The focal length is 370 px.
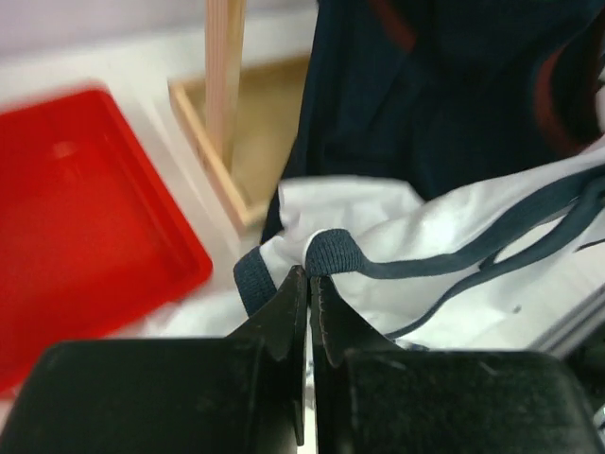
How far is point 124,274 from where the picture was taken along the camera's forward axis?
43.2cm

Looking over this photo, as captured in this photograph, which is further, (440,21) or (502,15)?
(440,21)

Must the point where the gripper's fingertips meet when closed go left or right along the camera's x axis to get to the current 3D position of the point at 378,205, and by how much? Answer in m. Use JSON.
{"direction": "right", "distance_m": 0.082}

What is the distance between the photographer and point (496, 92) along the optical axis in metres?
0.376

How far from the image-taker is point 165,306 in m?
0.368

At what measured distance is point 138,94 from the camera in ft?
1.810

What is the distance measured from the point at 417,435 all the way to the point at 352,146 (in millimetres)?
436

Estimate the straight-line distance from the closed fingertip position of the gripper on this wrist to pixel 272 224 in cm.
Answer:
28.3

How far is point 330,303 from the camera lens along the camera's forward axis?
4.02 inches

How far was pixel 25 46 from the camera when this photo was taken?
529 mm

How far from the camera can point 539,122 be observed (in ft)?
1.169

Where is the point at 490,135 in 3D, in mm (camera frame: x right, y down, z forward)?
(205, -103, 410)

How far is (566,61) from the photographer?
345 mm

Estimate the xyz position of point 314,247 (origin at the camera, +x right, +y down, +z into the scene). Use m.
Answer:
(0.002, 0.007, 0.132)

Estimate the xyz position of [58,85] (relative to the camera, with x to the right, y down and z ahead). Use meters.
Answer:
(-0.360, -0.205, 0.527)

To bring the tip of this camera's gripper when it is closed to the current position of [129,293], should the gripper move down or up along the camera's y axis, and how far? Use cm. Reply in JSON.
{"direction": "down", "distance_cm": 5.7}

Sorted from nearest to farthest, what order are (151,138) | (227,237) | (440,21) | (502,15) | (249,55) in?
(502,15), (440,21), (227,237), (151,138), (249,55)

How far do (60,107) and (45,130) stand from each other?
37 mm

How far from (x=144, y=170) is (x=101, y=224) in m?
0.098

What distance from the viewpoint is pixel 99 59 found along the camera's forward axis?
22.17 inches

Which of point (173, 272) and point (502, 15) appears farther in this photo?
point (173, 272)

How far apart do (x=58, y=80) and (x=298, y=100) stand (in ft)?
1.167

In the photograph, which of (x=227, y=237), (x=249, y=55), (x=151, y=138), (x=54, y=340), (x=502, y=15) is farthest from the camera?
(x=249, y=55)

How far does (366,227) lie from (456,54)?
0.204 meters

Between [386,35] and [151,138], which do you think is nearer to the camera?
[386,35]

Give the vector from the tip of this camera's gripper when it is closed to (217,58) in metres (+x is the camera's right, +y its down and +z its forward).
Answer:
(-0.086, -0.180, 0.200)

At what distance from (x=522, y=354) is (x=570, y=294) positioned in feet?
2.191
